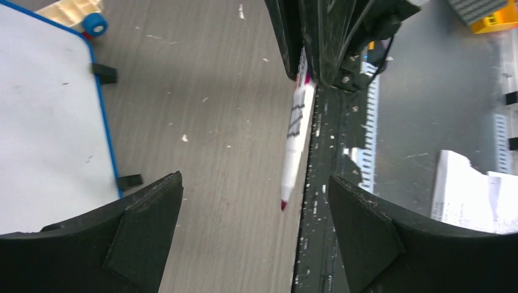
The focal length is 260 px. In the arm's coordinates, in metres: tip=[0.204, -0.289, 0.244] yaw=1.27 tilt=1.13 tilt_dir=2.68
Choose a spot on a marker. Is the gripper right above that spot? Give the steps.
Marker: at (305, 83)
Where the gripper would land: (205, 197)
Offset right in the image ≈ 0.017 m
Offset up in the image ≈ 0.046 m
Image right, in the arm's axes = (cos(yaw), sin(yaw)) = (cos(1.27), sin(1.27)) = (0.296, 0.955)
Image up, in the arm's axes = (-sin(yaw), cos(yaw)) = (-0.955, 0.296)
Move = offset right × image right + offset up × image up = 0.017 × (0.296, 0.955) + 0.046 × (-0.955, 0.296) = (-0.039, 0.030) m
Target = tip + move = (0.204, -0.289) + (-0.039, 0.030) = (0.165, -0.259) m
Length of the move = √((-0.039)² + 0.030²) = 0.049 m
Lined up (within 0.02 m)? 0.049 ≥ 0.02, so no
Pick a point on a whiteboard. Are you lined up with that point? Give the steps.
Whiteboard: at (58, 170)
Where the gripper would land: (205, 197)
Offset right in the image ≈ -0.143 m
Offset up in the image ≈ 0.016 m
Image right, in the arm's axes = (cos(yaw), sin(yaw)) = (cos(1.27), sin(1.27)) = (0.296, 0.955)
Image up, in the arm's axes = (-sin(yaw), cos(yaw)) = (-0.955, 0.296)
Move = offset right × image right + offset up × image up = -0.143 × (0.296, 0.955) + 0.016 × (-0.955, 0.296) = (-0.058, -0.132) m
Target = tip + move = (0.204, -0.289) + (-0.058, -0.132) = (0.146, -0.421) m
Length of the move = √((-0.058)² + (-0.132)²) = 0.144 m
Lined up (within 0.02 m)? 0.144 ≥ 0.02, so no
